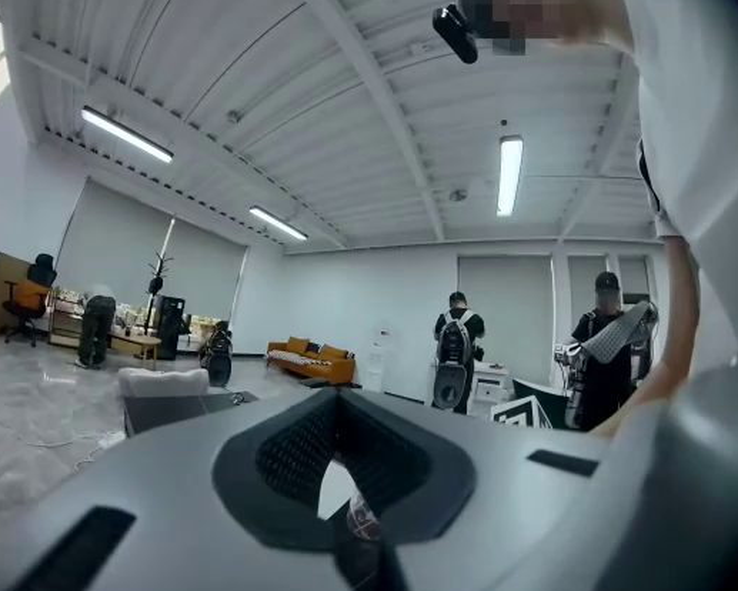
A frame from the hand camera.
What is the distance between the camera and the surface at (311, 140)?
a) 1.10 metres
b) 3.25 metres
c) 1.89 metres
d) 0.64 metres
c) 1.89 metres
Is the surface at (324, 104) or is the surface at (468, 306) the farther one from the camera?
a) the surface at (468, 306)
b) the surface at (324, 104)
a) the surface at (468, 306)
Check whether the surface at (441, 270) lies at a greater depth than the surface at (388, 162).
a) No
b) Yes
b) Yes
